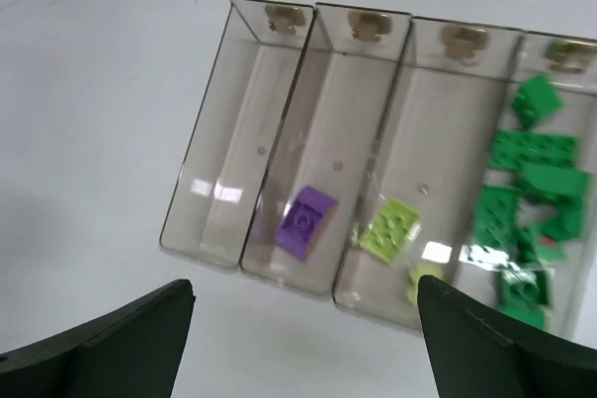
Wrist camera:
Along the gripper's pointing direction, how far is the fingertip plane from the purple lego located at (310, 207)? I need it in centimetres.
about 15.5 cm

